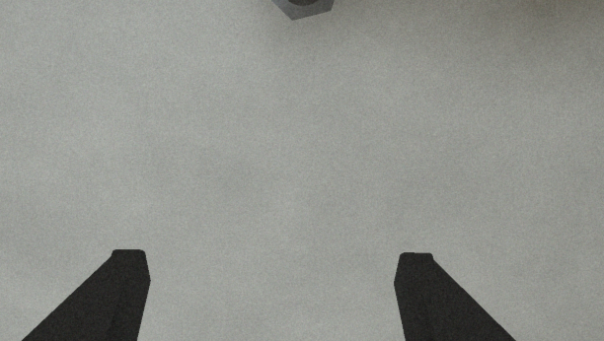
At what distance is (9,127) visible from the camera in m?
0.191

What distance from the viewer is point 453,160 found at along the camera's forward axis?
0.198m

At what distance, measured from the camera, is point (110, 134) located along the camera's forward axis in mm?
193

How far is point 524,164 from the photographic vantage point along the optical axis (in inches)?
7.84

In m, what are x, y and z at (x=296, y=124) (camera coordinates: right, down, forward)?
(-0.002, -0.016, 0.190)

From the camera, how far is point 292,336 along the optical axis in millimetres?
262

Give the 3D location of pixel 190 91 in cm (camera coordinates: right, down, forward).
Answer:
(-3.7, -2.6, 18.2)

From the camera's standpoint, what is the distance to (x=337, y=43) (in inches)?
6.76

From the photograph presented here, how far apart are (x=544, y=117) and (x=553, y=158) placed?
0.018 meters

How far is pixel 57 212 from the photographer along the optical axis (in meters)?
0.216

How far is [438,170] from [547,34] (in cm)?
5.7

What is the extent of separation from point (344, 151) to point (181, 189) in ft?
0.208

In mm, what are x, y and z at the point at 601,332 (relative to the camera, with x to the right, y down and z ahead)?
(134, 73, 256)

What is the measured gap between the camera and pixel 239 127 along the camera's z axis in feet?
0.626

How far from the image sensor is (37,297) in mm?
248
